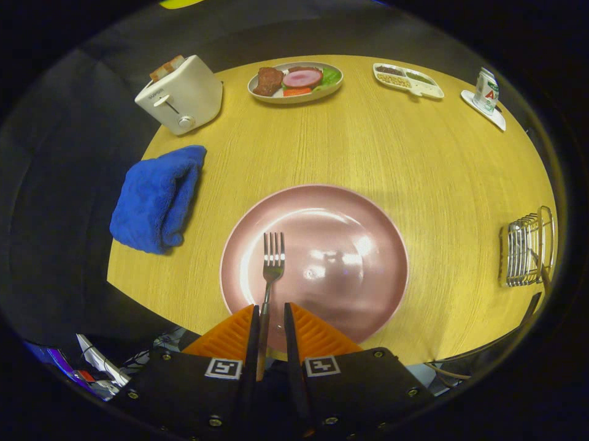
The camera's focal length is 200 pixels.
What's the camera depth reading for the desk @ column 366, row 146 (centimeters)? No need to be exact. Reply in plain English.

Roughly 25 centimetres from the viewpoint.

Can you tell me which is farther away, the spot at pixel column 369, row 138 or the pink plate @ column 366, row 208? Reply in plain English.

The farther one is the spot at pixel column 369, row 138.

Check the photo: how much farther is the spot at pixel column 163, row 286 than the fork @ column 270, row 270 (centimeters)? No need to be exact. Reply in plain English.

Something like 3 centimetres.

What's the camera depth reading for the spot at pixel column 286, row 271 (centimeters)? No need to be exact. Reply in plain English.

The spot at pixel column 286, row 271 sits about 21 centimetres away.

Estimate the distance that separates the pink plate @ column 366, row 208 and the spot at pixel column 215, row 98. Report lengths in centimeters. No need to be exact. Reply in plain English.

I get 39 centimetres.

